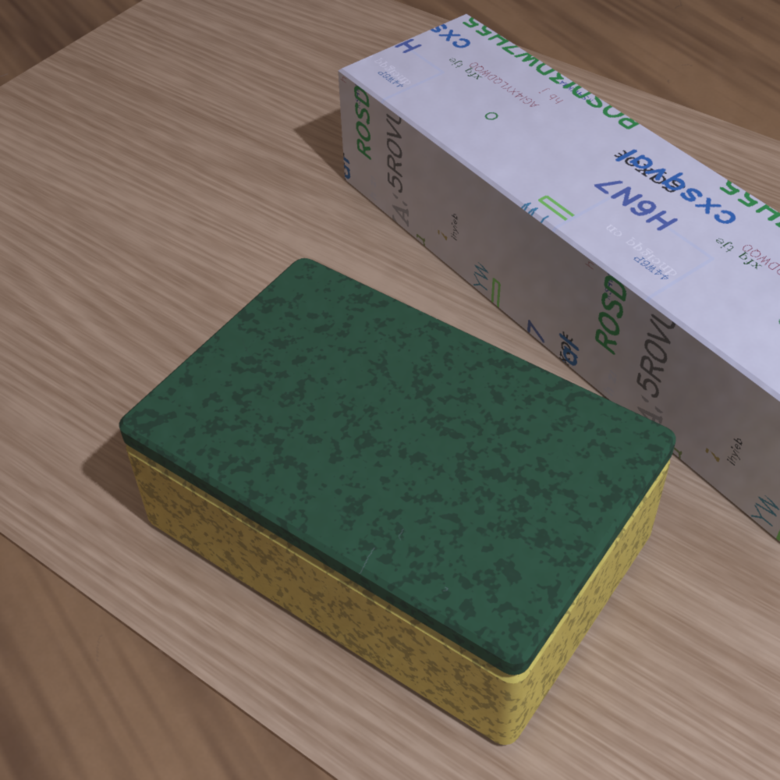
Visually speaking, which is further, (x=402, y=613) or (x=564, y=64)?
(x=564, y=64)

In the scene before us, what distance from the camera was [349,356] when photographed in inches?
9.27

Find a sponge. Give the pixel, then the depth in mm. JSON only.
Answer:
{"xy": [402, 488], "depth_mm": 212}

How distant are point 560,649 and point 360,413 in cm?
6.0

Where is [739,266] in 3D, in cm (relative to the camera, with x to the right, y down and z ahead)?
(7.7, -2.7, 24.7)

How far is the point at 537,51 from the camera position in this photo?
1.235 ft

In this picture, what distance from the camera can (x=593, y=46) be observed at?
37.8cm

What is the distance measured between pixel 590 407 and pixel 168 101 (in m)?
0.199

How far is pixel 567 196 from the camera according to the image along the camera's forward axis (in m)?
0.264

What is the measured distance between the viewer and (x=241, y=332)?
0.790 ft

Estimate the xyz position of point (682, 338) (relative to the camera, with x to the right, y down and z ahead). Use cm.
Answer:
(6.2, -1.1, 23.7)

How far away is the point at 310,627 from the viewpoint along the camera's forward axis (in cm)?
23.3

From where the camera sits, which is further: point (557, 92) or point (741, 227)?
point (557, 92)

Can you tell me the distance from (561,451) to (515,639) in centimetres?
4.2

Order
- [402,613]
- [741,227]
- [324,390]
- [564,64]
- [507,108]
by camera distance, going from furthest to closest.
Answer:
[564,64]
[507,108]
[741,227]
[324,390]
[402,613]

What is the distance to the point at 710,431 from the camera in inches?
9.63

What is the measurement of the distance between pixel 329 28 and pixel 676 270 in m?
0.190

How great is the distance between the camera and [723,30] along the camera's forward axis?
0.383 m
